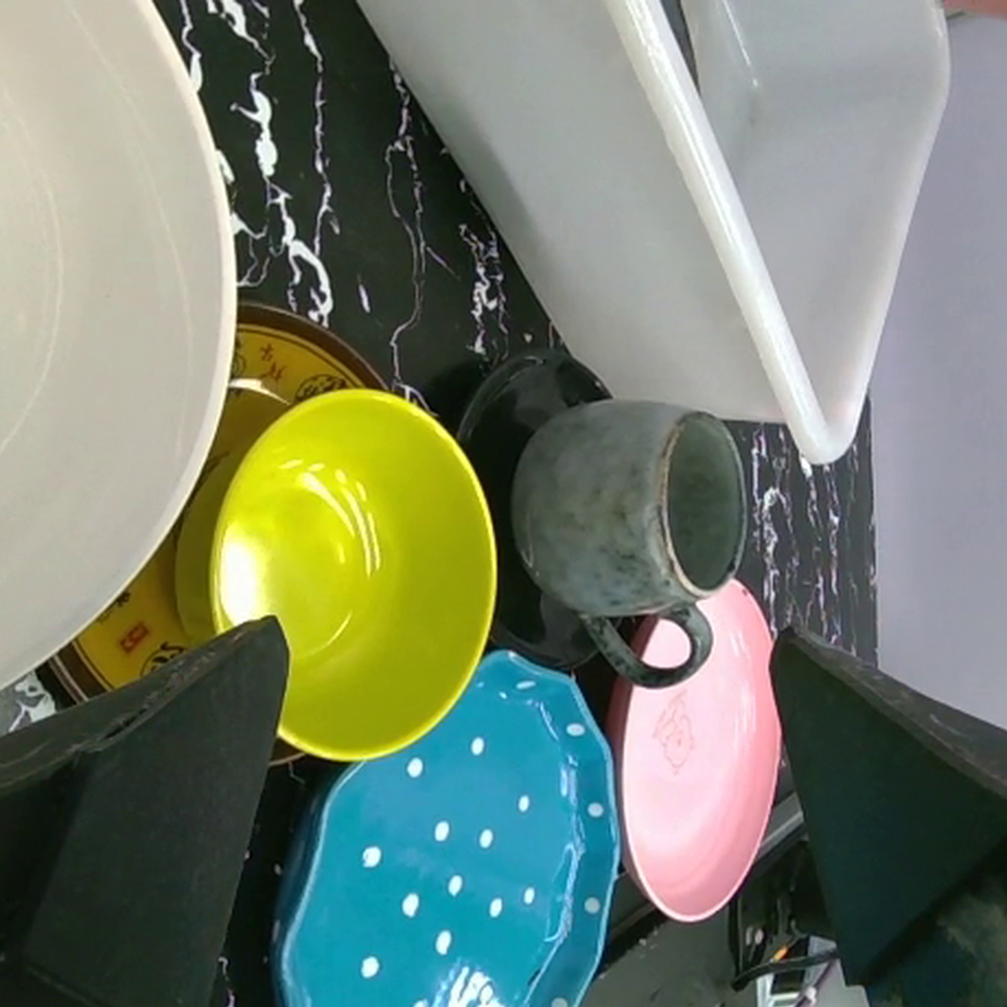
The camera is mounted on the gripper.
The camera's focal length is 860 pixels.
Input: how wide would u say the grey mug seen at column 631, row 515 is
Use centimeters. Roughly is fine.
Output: 10 cm.
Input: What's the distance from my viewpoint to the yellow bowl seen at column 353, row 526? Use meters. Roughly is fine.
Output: 0.31 m.
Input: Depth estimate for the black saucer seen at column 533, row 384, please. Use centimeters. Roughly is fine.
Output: 39 cm.
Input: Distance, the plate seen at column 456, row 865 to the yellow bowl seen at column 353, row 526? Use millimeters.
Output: 153 mm.
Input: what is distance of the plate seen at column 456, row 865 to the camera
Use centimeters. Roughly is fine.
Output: 36 cm.
